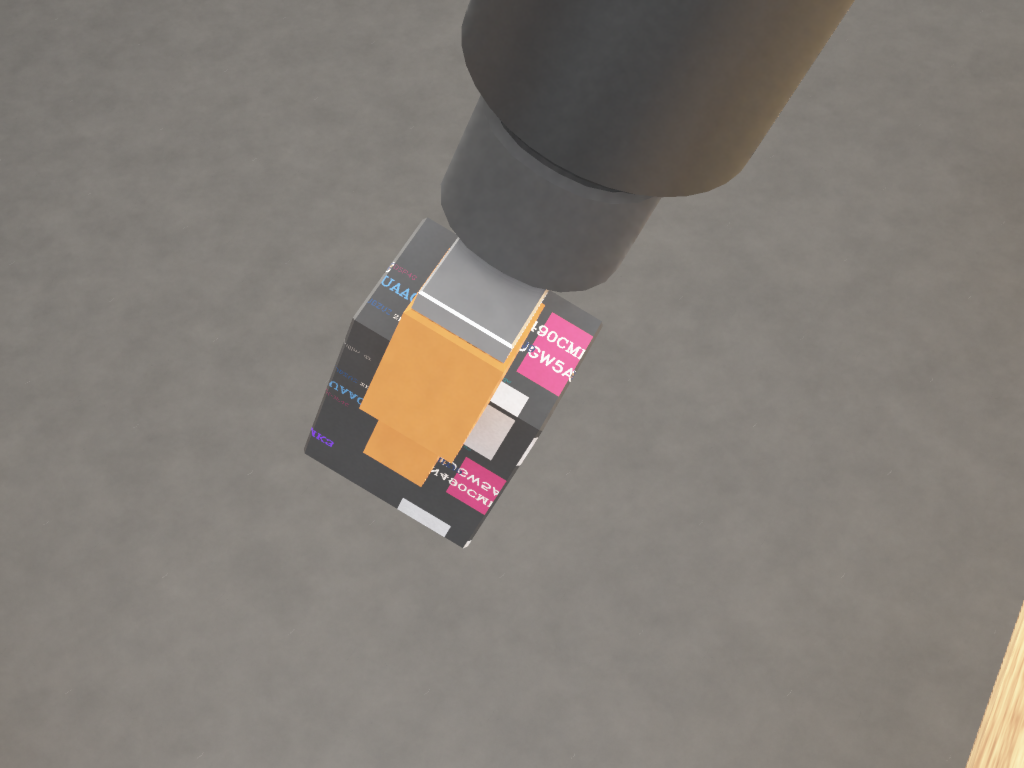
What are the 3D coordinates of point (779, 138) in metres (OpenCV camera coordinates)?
(0.371, -0.340, 2.112)

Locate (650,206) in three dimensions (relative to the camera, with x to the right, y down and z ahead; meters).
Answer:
(0.028, -0.036, 0.306)

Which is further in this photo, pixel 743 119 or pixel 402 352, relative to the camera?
pixel 402 352

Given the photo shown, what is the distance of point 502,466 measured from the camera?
0.378 meters

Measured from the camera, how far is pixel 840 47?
2264 mm

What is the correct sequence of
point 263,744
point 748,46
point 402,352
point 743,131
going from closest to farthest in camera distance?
point 748,46 < point 743,131 < point 402,352 < point 263,744

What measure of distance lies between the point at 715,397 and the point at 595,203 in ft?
4.892

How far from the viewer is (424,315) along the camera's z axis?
1.022 ft

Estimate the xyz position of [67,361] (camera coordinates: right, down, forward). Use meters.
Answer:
(-0.535, -0.027, 1.833)

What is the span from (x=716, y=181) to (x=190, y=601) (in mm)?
1361

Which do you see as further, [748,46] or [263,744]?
[263,744]

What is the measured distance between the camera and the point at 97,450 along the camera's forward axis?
68.18 inches

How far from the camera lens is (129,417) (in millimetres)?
1766

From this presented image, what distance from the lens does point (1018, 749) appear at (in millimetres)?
564

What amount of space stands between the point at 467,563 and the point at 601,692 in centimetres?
21.0

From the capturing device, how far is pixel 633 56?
0.884ft

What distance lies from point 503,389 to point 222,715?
3.950 ft

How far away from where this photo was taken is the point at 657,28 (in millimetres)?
264

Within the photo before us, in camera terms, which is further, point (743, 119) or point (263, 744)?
point (263, 744)

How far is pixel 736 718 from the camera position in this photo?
147.4cm

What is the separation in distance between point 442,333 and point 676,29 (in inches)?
3.24

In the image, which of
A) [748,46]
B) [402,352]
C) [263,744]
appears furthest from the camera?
[263,744]

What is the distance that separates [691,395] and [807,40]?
4.958ft
